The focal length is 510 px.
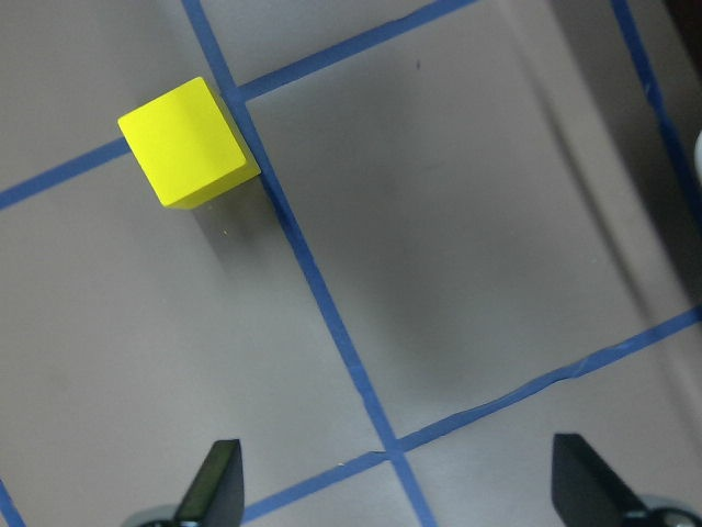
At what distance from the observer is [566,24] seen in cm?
30.6

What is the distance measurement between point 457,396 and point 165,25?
0.288 m

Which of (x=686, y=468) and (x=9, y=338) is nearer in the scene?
(x=9, y=338)

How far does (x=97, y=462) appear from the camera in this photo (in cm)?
32.0

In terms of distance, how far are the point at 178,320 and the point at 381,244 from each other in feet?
0.438

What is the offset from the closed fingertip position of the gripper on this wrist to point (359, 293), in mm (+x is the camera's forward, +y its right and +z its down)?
(155, -10, -39)

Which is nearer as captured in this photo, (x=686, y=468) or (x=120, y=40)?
(x=120, y=40)

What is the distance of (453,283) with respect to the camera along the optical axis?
0.318 meters

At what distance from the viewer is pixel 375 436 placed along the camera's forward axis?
1.062ft

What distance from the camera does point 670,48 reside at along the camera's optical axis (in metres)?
0.309

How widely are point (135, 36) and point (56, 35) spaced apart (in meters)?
0.046

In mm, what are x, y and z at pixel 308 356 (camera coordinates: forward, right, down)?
(318, -29, 59)

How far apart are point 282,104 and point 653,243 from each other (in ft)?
0.806

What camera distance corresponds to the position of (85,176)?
30.3 cm

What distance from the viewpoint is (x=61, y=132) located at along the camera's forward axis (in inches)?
11.85

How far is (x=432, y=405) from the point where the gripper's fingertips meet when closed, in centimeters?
17.1

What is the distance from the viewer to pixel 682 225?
318mm

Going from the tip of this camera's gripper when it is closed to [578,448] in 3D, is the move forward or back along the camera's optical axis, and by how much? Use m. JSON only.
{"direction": "back", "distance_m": 0.028}

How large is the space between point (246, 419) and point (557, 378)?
20.0 cm

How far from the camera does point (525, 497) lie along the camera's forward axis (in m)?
0.331

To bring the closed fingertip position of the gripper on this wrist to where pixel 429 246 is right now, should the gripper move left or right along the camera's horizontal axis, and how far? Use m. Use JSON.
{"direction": "right", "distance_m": 0.034}

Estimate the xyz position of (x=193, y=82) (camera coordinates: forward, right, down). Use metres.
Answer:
(0.250, -0.080, -0.089)

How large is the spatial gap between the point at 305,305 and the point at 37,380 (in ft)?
0.565

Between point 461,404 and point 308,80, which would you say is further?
point 461,404

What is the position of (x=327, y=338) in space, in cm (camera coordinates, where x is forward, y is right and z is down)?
(31.7, -1.8, 4.8)
